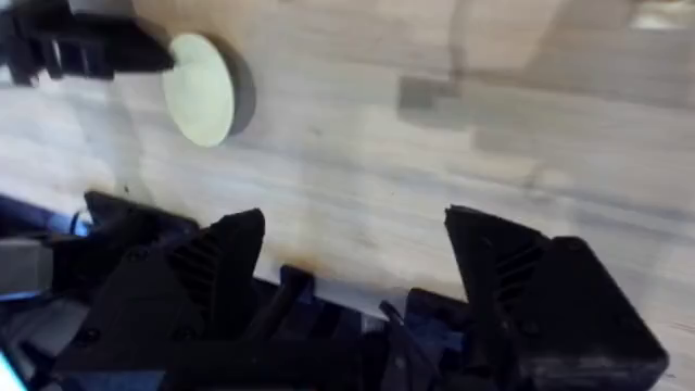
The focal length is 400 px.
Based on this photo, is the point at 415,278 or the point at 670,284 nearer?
the point at 670,284

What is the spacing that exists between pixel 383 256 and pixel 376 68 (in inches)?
8.15

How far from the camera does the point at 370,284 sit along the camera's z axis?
0.47 metres

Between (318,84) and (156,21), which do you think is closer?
(318,84)

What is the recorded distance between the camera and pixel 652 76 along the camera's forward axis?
0.28 metres

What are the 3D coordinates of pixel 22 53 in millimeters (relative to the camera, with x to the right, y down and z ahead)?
(-283, -117, 340)

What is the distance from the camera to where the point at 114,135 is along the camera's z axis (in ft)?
1.70

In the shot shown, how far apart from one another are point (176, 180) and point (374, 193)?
0.887 ft

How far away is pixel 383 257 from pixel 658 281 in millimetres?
254

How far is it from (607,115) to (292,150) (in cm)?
28.6

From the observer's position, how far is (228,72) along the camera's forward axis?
1.310 ft

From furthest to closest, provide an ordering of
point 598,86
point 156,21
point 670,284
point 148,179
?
1. point 148,179
2. point 156,21
3. point 670,284
4. point 598,86

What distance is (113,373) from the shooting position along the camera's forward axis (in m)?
0.10

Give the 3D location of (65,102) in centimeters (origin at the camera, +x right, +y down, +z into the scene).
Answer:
(-37.6, -11.5, 52.1)

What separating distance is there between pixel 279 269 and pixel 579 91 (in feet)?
1.29

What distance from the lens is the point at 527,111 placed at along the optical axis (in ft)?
1.06

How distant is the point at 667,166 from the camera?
12.02 inches

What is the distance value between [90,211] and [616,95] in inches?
26.70

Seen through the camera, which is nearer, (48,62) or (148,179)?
(48,62)

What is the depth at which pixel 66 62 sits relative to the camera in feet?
1.17

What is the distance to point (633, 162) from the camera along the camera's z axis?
312 mm

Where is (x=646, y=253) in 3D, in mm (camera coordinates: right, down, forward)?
(253, 55, 341)

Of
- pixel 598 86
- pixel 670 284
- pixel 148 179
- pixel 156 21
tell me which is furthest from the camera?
pixel 148 179
